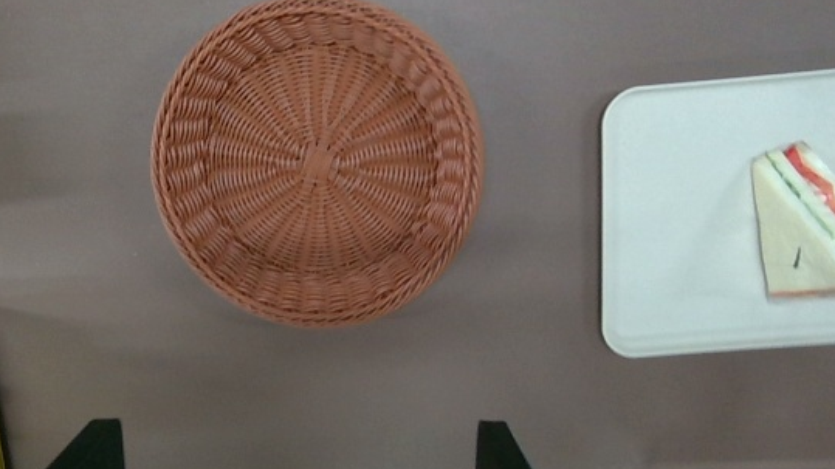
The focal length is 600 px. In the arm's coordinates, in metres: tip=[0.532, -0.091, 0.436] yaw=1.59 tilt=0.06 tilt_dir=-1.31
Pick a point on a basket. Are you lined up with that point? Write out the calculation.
Basket: at (319, 144)
Going straight down, the gripper lands at: (359, 212)
Offset right in the picture ≈ -0.037 m
Offset up in the picture ≈ 0.065 m
Picture right, in the arm's axes = (cos(yaw), sin(yaw)) = (cos(1.59), sin(1.59)) = (-0.019, 1.000)
Picture up, in the arm's axes = (-sin(yaw), cos(yaw)) = (-1.000, -0.019)
Move = offset right × picture right + offset up × picture up = -0.037 × (-0.019, 1.000) + 0.065 × (-1.000, -0.019) = (-0.064, -0.038) m
Target = tip + move = (0.532, -0.091) + (-0.064, -0.038) = (0.468, -0.129) m
Distance to move = √((-0.064)² + (-0.038)²) = 0.074 m
Lined up (within 0.02 m)? 0.074 ≥ 0.02, so no
